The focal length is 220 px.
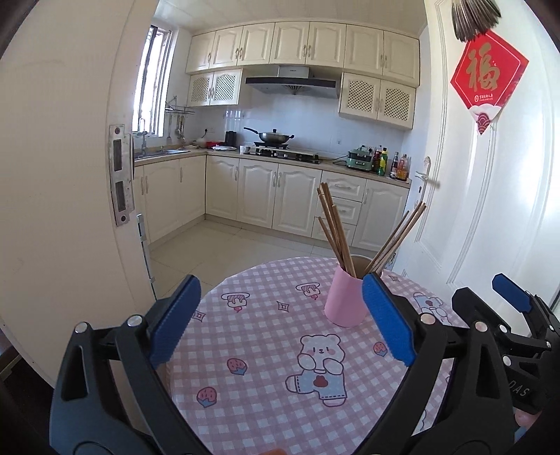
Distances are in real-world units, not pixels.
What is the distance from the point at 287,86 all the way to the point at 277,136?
0.531m

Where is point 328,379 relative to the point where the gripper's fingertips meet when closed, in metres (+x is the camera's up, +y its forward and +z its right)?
(-0.193, 0.101, 0.064)

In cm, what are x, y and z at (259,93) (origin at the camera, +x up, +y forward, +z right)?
(145.1, 226.3, -26.6)

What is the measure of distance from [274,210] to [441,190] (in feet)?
5.230

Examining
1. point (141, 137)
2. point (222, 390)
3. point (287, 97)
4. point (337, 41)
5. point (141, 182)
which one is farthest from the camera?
point (287, 97)

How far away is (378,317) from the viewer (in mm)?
90

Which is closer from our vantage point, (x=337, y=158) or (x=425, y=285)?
(x=425, y=285)

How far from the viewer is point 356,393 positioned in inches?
8.10

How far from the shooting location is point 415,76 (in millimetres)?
1424

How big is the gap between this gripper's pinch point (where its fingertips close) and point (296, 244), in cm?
195.0

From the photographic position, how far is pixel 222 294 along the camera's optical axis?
1.246ft

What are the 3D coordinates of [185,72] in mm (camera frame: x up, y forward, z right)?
(1741, 2020, -1173)

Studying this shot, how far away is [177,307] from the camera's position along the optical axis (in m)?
0.082

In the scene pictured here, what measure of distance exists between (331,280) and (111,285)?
42.6 centimetres

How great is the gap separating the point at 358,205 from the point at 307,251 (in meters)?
0.627

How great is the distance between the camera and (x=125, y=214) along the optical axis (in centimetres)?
25.5

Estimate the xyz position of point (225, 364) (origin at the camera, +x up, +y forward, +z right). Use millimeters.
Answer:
(-206, 242, -78)

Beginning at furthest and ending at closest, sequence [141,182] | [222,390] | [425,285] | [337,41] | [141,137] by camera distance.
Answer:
1. [141,137]
2. [337,41]
3. [141,182]
4. [425,285]
5. [222,390]

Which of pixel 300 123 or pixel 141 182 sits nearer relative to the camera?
pixel 141 182

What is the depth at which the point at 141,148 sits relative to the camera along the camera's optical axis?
66.97 inches

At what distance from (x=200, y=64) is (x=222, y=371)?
2.773 metres

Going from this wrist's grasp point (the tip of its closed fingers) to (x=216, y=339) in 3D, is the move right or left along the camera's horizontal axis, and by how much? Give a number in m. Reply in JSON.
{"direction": "left", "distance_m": 0.100}

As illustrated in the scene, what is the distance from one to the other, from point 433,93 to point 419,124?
1046 mm

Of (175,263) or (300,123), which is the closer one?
(175,263)

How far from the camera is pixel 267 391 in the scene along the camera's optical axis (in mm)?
210

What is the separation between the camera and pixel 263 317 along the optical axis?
1.122ft

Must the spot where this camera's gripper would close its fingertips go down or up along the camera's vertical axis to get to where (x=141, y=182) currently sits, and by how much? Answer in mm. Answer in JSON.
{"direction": "up", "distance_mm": 279}
